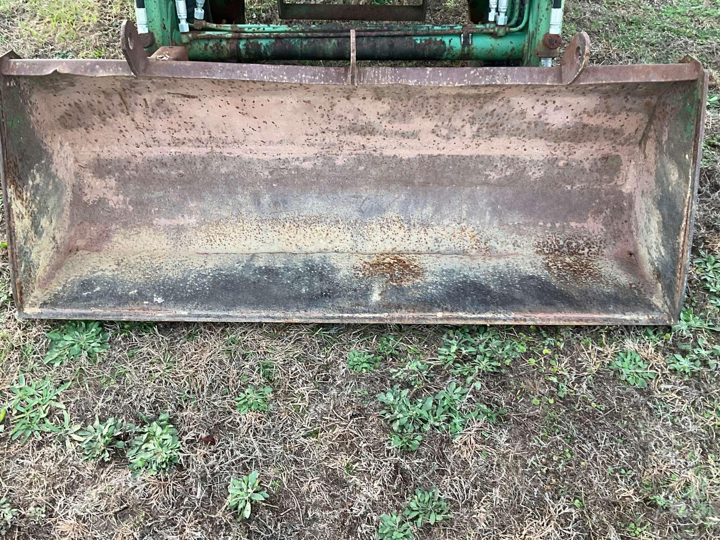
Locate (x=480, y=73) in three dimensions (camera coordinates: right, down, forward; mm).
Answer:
(384, -625, 1871)

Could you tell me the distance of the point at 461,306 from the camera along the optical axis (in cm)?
201

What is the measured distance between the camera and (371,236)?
7.33 ft

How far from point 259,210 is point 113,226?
553 mm

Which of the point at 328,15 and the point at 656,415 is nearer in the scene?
the point at 656,415

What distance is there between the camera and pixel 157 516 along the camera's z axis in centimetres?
170

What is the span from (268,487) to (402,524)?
41 centimetres

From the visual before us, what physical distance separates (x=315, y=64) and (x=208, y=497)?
2.42 m

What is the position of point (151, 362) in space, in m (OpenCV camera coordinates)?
(-0.73, 0.32, 2.05)

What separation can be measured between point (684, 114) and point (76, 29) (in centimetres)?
354

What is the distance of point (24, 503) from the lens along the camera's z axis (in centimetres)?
171

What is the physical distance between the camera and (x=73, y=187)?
2.23 metres

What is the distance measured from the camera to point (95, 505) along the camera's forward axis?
1.71 metres

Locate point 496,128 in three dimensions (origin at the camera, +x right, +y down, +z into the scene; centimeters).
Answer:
(50, -52, 216)

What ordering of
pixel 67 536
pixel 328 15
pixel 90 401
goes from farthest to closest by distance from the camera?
pixel 328 15, pixel 90 401, pixel 67 536

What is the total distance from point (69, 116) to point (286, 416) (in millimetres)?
1339

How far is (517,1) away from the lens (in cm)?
237

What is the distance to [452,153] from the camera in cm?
223

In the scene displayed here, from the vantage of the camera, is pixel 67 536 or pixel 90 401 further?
pixel 90 401

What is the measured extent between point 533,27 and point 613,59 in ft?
5.14

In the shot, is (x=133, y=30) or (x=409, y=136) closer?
(x=133, y=30)

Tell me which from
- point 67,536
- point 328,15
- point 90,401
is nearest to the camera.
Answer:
point 67,536

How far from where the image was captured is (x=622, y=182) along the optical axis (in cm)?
223
